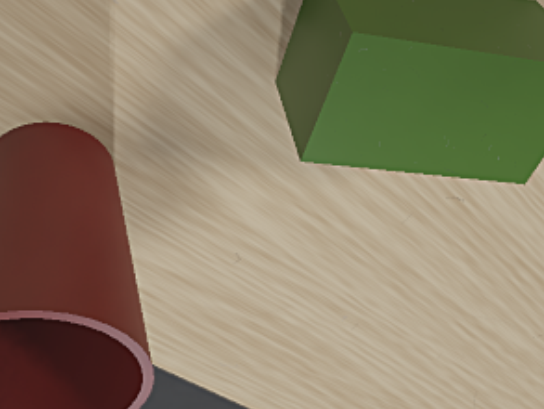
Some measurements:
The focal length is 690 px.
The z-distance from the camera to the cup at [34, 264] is 180 mm.
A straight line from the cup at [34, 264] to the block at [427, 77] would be 119 mm long.
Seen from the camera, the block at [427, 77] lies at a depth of 196 mm.
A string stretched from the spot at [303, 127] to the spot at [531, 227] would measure 160 mm.
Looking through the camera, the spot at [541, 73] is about 203 mm away.
